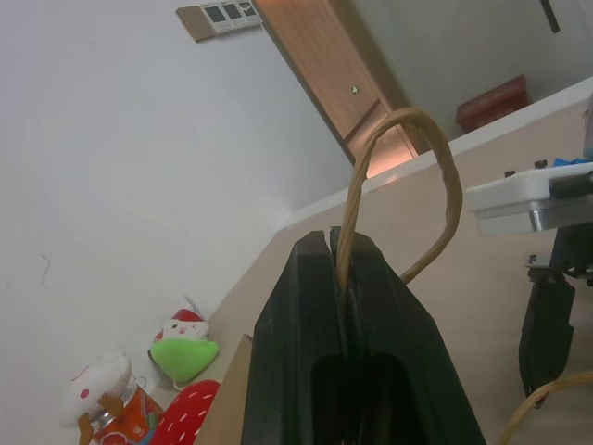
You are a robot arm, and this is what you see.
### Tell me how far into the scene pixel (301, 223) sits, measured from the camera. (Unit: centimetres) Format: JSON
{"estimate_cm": 89.8}

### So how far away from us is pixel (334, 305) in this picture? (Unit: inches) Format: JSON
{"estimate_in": 2.5}

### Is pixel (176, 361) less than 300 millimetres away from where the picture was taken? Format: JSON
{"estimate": false}

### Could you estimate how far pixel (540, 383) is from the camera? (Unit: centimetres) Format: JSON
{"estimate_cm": 21.3}

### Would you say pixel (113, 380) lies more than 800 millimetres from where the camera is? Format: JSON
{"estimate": false}

